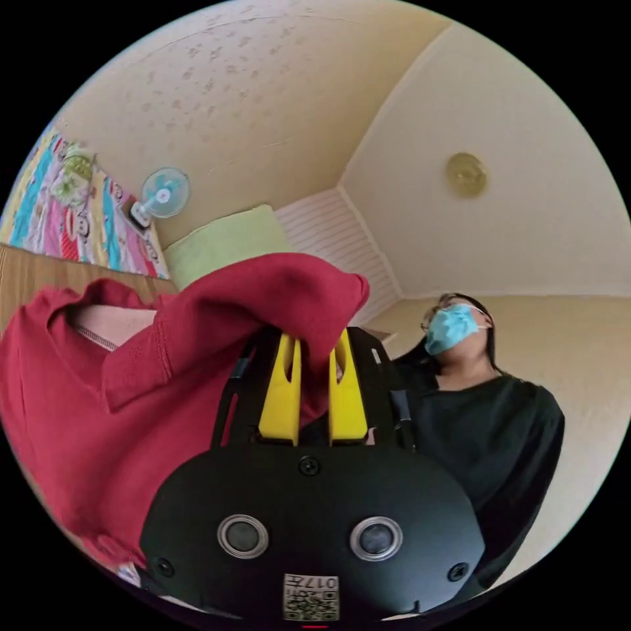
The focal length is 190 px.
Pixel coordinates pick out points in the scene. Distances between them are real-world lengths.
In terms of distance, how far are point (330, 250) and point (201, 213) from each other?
1834 millimetres

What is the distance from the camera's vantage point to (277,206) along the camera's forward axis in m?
2.35

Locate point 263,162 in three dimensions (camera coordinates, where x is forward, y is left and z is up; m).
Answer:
(1.344, 0.530, 1.545)

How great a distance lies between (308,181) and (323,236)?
2.788 ft

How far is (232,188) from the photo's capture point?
59.88 inches

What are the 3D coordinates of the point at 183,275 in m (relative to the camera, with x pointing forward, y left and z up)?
(1.841, 1.634, 0.562)

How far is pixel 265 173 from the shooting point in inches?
60.76

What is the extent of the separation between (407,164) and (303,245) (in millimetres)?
1764

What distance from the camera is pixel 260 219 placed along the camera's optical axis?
2152mm

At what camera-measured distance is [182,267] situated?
71.85 inches

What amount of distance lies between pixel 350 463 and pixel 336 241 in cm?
292.4

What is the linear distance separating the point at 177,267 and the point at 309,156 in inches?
77.85

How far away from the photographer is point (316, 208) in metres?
2.51

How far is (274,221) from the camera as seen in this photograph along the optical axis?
7.352 ft

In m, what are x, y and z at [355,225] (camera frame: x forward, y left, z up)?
(2.646, -0.569, 1.510)

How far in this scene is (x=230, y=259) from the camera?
205.3 centimetres

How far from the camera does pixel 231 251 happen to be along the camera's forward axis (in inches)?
80.60

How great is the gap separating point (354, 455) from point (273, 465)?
0.03m

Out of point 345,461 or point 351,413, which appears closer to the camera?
point 345,461
